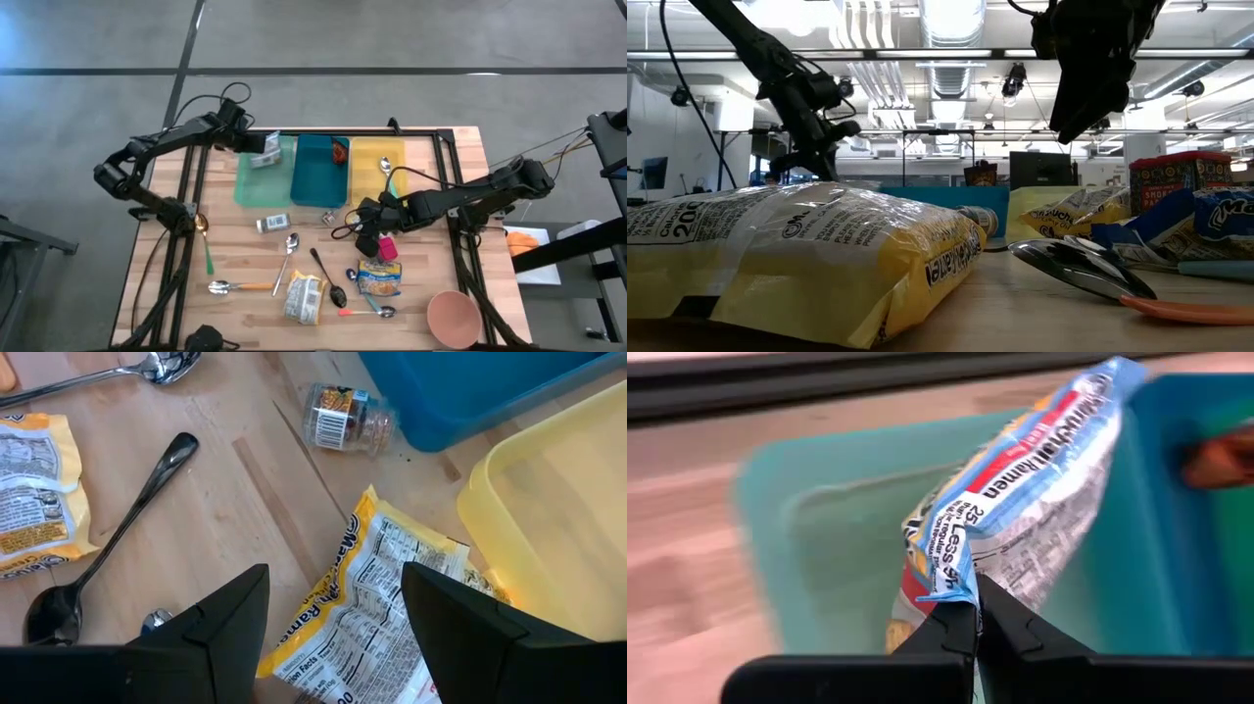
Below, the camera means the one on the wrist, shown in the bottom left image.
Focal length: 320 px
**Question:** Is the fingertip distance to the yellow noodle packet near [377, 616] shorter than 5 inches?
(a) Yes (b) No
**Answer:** (a)

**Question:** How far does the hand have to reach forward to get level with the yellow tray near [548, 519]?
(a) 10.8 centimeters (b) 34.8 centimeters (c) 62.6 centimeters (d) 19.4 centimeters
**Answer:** (a)

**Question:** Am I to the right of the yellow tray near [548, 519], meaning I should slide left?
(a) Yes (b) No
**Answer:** (b)

